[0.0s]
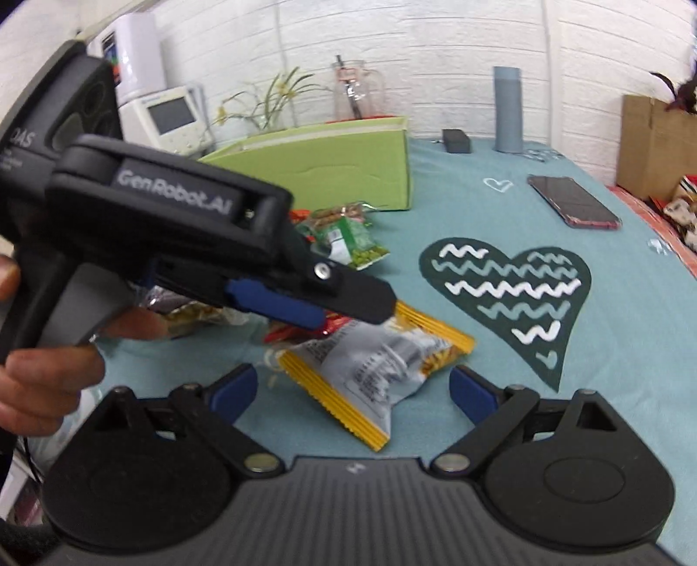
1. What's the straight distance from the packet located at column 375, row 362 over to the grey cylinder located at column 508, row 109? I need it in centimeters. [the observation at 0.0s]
Best guess: 61.2 cm.
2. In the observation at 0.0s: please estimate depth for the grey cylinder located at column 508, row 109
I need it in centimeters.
About 52.1 cm.
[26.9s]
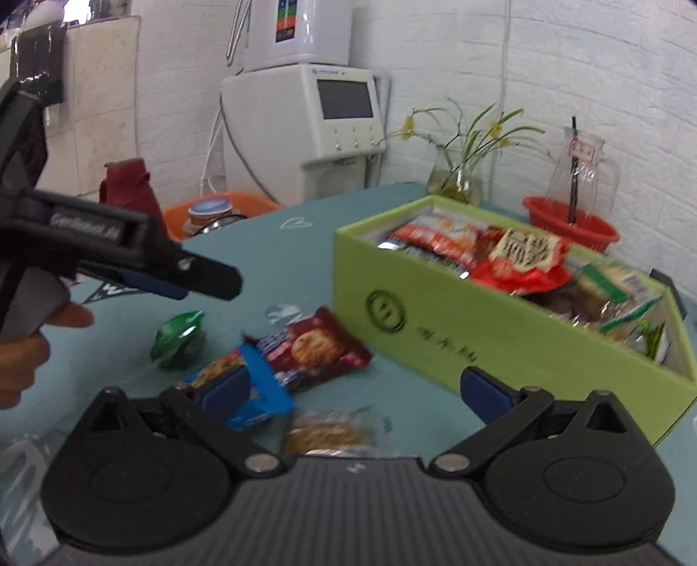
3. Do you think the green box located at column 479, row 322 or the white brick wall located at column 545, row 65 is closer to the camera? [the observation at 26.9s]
the green box
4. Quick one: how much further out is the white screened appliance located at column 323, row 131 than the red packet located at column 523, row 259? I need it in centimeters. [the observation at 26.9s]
It's 39.7 cm deeper.
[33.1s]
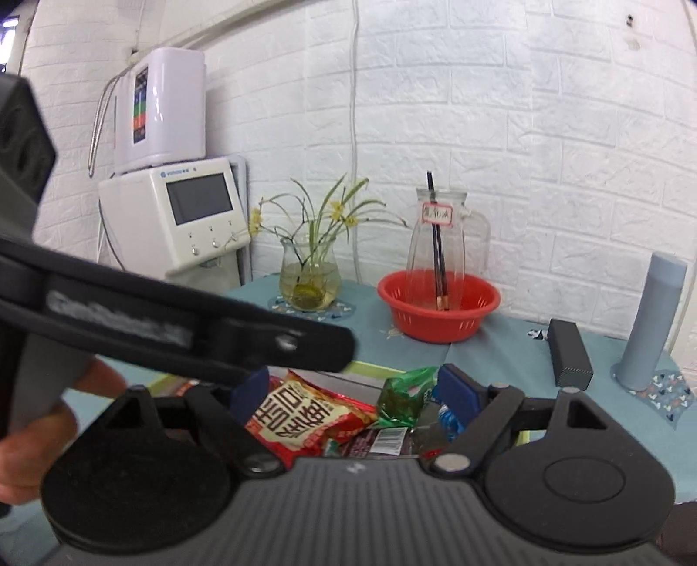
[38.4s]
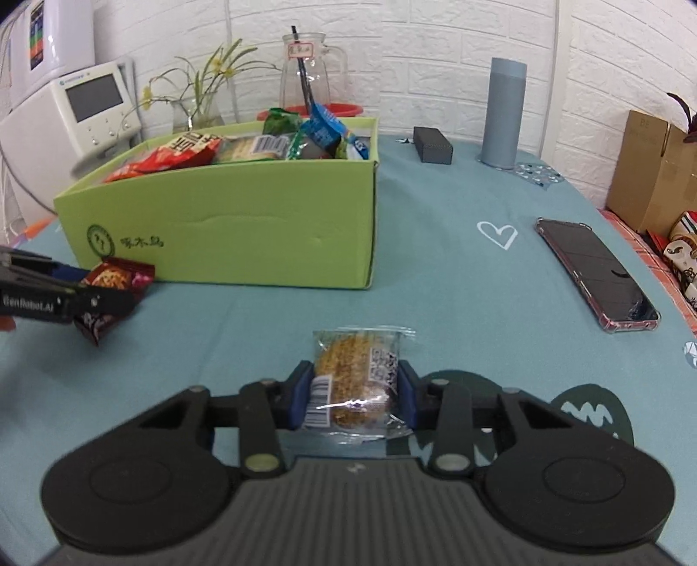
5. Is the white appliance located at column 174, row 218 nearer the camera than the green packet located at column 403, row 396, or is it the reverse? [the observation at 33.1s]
Closer: the green packet
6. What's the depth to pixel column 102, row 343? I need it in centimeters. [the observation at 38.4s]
Estimated at 18.0 cm.
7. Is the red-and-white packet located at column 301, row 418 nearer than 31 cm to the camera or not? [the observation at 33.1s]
yes
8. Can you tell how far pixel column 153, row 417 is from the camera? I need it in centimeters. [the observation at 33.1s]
Maybe 6.4 cm.
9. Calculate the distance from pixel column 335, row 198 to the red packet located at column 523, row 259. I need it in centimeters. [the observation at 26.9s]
Close to 44.4 cm.
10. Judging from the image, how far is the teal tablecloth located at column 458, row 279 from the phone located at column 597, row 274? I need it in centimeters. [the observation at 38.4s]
They're about 13.8 cm apart.
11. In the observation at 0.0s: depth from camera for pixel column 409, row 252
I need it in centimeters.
It's about 27.9 cm away.
